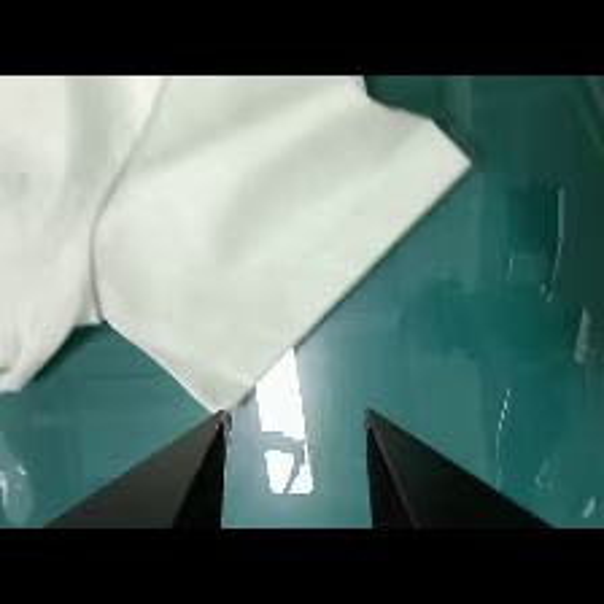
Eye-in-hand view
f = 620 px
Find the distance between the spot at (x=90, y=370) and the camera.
37.5cm.
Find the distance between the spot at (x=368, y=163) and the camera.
29.5cm.
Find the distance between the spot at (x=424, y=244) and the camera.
29.8cm.
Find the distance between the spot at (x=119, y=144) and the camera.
32.7cm.
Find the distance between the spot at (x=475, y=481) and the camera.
12.3cm.
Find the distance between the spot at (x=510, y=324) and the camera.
29.3cm.
